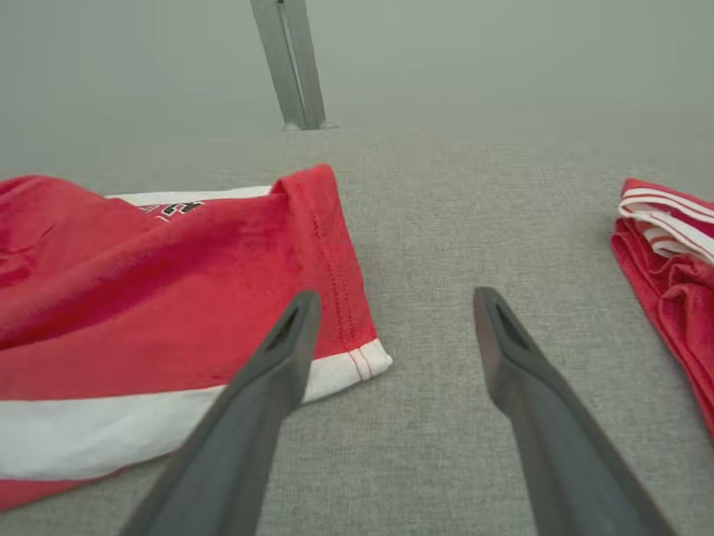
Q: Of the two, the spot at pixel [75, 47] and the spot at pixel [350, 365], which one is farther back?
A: spot at pixel [75, 47]
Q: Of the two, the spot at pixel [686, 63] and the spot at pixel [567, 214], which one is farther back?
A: spot at pixel [686, 63]
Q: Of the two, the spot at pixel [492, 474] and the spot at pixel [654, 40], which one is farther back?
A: spot at pixel [654, 40]
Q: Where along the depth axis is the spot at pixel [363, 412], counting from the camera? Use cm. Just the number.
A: 17.0
